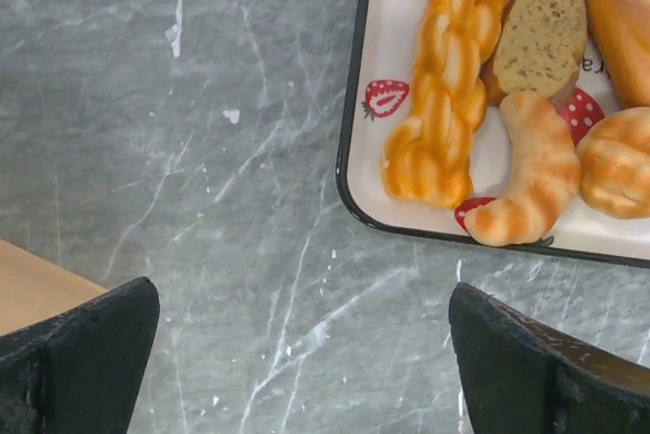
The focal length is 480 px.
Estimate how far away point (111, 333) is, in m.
0.114
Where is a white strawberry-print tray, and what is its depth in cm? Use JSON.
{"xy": [385, 29], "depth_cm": 38.5}
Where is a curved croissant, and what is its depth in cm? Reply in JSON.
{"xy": [529, 168], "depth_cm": 35.1}
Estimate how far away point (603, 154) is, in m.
0.339
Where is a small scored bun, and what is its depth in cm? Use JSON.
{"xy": [635, 163], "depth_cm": 32.7}
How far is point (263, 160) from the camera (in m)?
0.380
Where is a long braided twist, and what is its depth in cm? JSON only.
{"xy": [446, 85], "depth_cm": 36.2}
